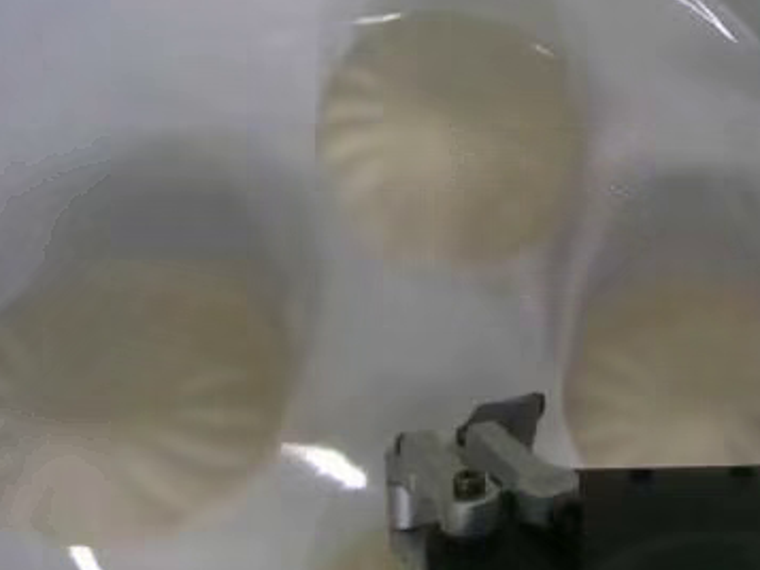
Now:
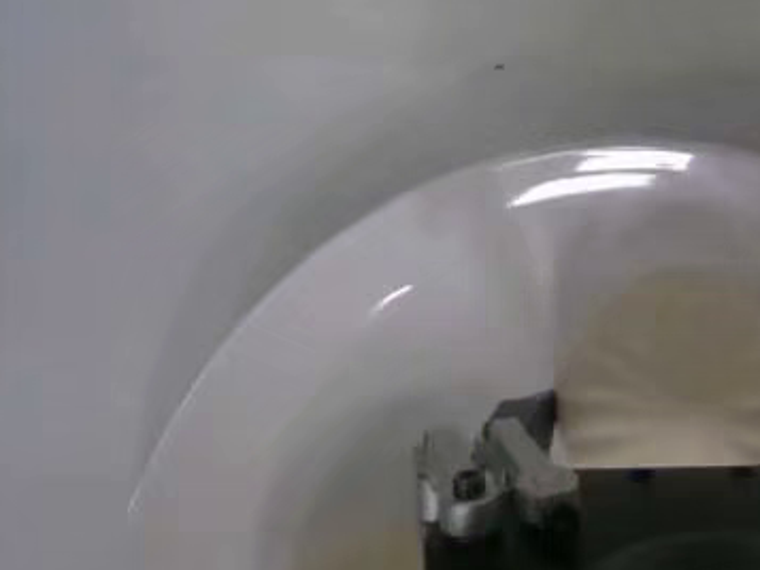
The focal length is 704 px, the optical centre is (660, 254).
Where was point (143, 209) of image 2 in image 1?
out of view
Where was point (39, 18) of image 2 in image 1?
out of view
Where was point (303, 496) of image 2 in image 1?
[30, 243]
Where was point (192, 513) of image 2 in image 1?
out of view
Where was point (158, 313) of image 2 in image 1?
out of view
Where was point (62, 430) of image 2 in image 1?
out of view
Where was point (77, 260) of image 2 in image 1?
out of view
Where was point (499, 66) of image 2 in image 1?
out of view
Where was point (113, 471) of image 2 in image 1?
out of view
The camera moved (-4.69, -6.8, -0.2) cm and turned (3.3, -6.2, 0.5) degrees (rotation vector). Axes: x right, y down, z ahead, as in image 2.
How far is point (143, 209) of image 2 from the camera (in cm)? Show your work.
In image 1: out of view, so can't triangulate
Depth ≈ 23.8 cm
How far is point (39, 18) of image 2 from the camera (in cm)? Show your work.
In image 1: out of view, so can't triangulate
Depth ≈ 23.8 cm
